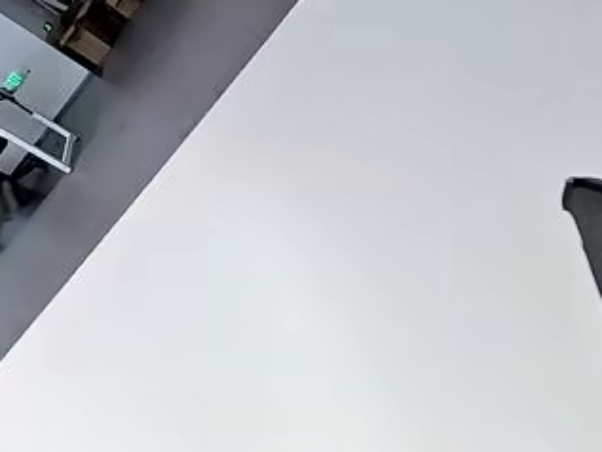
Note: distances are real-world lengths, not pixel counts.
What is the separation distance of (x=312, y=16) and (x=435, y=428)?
364 mm

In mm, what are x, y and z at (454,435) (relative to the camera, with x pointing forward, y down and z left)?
(171, 61, -45)

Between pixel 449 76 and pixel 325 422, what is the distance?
16.5cm

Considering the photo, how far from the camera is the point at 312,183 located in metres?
0.316

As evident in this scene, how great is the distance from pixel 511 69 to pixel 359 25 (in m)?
0.162

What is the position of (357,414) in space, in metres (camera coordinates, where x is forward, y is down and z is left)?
(0.205, 0.066, -0.020)

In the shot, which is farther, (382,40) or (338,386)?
(382,40)

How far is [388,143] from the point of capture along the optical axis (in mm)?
279

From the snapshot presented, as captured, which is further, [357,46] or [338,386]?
[357,46]

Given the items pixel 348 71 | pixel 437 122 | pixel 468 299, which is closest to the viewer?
pixel 468 299

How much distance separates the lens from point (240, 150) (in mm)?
421

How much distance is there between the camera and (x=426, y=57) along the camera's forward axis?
0.292 m

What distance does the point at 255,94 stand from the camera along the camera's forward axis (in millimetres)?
458

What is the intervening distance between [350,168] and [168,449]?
164mm

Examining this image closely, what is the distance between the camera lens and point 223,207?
394mm

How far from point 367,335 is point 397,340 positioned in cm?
1.7

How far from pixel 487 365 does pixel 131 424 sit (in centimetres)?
22.7

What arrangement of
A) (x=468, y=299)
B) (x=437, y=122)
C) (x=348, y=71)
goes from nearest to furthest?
1. (x=468, y=299)
2. (x=437, y=122)
3. (x=348, y=71)

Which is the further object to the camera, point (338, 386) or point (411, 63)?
point (411, 63)

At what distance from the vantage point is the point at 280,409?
0.240m

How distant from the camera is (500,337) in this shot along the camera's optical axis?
0.175 meters

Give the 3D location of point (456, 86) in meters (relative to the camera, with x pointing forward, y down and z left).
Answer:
(0.260, -0.065, -0.072)

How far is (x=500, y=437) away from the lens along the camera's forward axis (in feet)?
0.523
